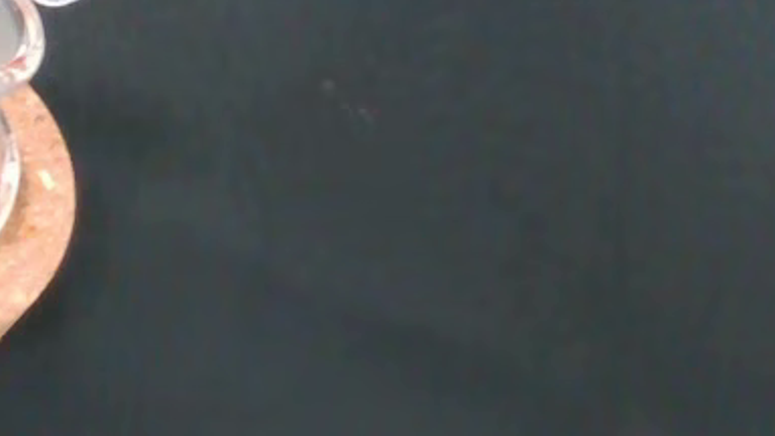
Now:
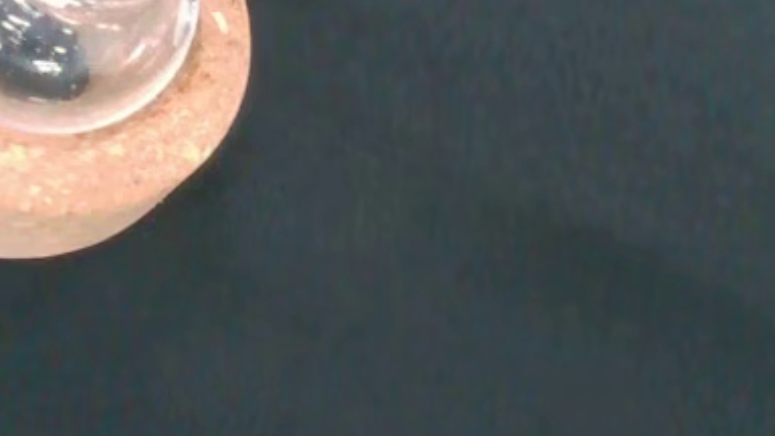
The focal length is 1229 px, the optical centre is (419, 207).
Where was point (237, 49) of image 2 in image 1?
[61, 202]
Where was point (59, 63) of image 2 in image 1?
out of view
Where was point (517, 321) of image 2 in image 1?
[346, 424]
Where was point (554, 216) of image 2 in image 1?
[380, 325]
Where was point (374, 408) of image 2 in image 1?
out of view
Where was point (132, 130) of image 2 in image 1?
out of view
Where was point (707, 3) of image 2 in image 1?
[523, 122]
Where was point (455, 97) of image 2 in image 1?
[284, 223]
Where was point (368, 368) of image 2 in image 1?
out of view
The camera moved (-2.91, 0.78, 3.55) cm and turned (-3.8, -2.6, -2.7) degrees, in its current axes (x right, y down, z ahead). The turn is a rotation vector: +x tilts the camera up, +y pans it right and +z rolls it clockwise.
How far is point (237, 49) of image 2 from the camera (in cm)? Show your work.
Same point in image 1: (61, 202)
Lens distortion: small
With the camera's turn undone = (61, 202) rotated by (3.8, 2.6, 2.7) degrees = (122, 105)
Parallax in x = 122 - 237 = -115 px
Pixels from centre = 122 - 419 = -297 px
Depth = (focal length * move right - pixels from centre * move ahead) / parallax = (1229 * (-2.91) - (-297) * 3.55) / (-115) = (-3576.39 - (-1054.35)) / (-115) = -2522.04 / (-115) = 21.9 cm
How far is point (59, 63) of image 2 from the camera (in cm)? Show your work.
Same point in image 1: out of view, so can't triangulate
Estimated depth ≈ 20.5 cm
